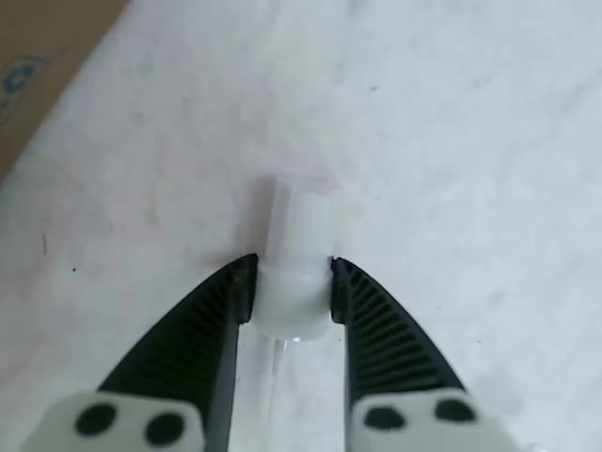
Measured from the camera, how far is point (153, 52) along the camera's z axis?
0.422 ft

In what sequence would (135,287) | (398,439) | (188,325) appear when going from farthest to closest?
(135,287), (188,325), (398,439)

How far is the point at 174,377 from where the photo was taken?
0.285ft

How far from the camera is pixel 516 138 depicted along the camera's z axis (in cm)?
13.6

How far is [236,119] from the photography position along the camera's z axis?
0.134m

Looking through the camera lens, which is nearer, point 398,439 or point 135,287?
point 398,439

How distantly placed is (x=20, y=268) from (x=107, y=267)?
2.9cm

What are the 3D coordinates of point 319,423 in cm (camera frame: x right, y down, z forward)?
(0.4, 7.5, 16.2)

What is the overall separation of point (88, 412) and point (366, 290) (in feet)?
0.236

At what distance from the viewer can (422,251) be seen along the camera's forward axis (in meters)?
0.144

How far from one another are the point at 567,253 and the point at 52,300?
17.9 cm

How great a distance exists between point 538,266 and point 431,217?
0.141ft

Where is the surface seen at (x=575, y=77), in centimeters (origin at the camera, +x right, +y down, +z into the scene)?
(8.4, -4.7, 13.4)

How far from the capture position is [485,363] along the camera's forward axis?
0.156 metres

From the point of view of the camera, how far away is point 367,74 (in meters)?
0.131

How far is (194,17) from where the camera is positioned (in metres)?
0.127

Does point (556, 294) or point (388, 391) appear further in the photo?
point (556, 294)

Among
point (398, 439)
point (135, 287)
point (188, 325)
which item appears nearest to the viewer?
point (398, 439)

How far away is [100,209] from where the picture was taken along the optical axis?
0.140 meters

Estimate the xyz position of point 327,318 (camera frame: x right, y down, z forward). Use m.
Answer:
(0.006, 0.029, 0.135)

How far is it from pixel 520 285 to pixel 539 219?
0.078 feet

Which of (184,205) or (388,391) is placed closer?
(388,391)

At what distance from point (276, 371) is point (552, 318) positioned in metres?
0.101
